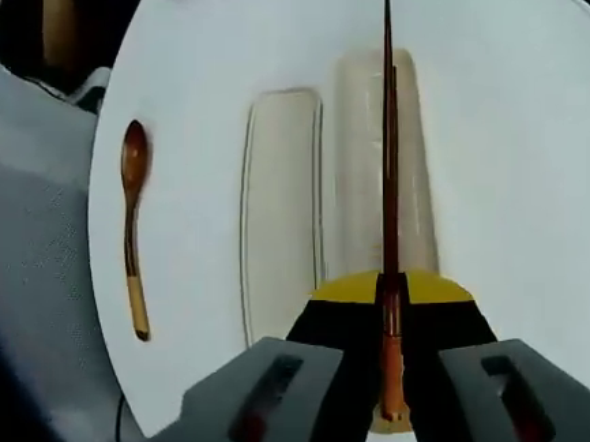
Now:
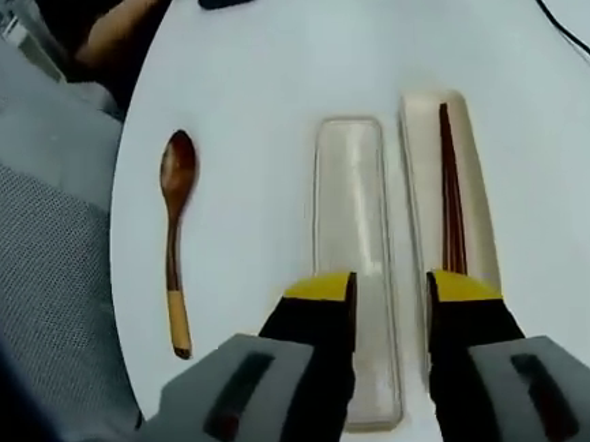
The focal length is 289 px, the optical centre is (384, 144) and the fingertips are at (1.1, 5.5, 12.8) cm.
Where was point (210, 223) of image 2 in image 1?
[164, 208]
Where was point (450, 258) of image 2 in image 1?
[387, 244]
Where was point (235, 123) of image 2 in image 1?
[184, 107]
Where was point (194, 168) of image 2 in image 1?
[146, 157]
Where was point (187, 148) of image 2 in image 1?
[140, 137]
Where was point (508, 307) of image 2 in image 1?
[480, 309]
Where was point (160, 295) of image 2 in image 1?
[125, 281]
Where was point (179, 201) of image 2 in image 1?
[134, 190]
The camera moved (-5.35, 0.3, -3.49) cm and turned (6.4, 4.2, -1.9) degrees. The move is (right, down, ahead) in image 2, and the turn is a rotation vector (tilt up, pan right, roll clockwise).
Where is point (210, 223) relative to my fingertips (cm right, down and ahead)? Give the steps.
Same point in image 1: (164, 208)
Lens distortion: too large to triangulate
Estimated depth ~ 18.4 cm
Right of the camera ~ -13.1 cm
Down from the camera ~ 5.9 cm
From the fingertips = (right, down, depth) - fingertips = (-13.1, 5.9, 18.4) - (1.1, 5.5, 12.8) = (-14.2, 0.4, 5.6) cm
Between the fingers? no
